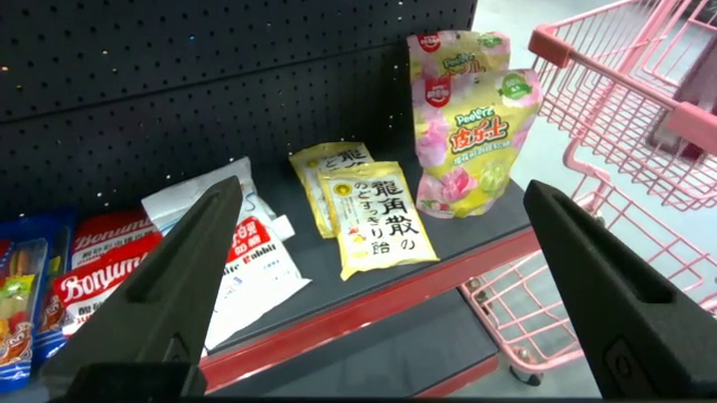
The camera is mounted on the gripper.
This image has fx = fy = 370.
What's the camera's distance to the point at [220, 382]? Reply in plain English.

Approximately 42.6 cm.

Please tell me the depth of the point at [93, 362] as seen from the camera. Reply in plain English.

Somewhere near 6.5 cm.

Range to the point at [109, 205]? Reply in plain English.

Around 55.1 cm.

